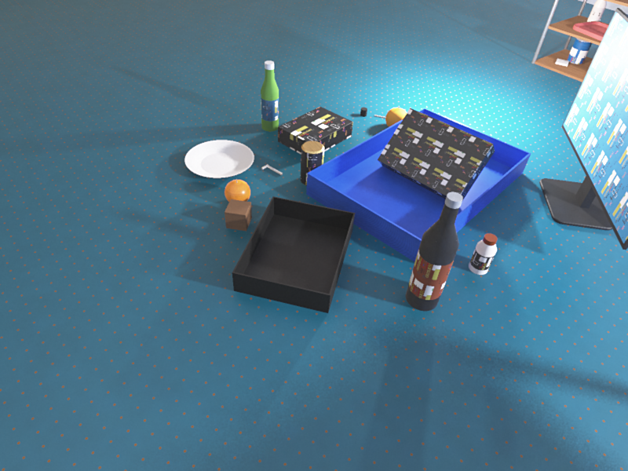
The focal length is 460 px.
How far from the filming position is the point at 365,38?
2329 mm

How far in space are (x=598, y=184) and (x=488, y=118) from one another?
23.96 inches

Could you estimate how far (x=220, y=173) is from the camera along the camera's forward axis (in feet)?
4.593

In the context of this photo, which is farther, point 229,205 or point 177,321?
point 229,205

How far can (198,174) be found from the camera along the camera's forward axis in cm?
135.7

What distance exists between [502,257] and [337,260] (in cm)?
43.5

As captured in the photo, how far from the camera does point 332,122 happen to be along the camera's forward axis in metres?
1.561

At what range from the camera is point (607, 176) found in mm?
1218

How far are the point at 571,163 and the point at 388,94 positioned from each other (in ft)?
2.382

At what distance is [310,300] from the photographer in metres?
1.021

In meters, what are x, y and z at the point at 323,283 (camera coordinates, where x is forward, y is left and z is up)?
(1.096, -0.021, -0.115)

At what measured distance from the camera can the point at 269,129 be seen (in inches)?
63.04

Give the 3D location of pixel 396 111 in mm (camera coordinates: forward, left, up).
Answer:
(1617, -291, 437)

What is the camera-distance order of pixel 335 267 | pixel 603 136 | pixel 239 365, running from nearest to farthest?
pixel 239 365, pixel 335 267, pixel 603 136

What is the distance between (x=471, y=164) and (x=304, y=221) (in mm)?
499

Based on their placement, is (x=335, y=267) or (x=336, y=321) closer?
(x=336, y=321)

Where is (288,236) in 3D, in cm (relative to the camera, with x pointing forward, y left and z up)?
(121.1, 6.7, -0.3)

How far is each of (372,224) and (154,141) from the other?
0.798 m

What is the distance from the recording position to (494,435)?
0.849 metres

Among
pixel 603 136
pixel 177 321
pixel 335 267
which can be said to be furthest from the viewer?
pixel 603 136

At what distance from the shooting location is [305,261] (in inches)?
45.22

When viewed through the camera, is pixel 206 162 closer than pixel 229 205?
No

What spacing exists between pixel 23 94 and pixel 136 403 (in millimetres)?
1410
